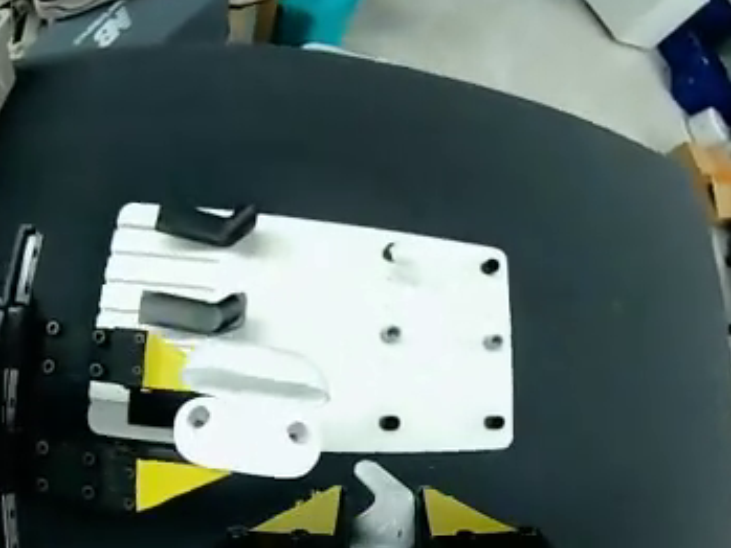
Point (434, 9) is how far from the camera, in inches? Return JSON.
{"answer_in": 63.6}

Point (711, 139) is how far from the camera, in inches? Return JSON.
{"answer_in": 71.1}

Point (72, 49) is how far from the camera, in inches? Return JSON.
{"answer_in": 18.1}

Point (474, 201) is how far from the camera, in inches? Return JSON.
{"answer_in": 14.5}

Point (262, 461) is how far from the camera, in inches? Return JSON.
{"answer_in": 5.2}

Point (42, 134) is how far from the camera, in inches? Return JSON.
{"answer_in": 11.5}

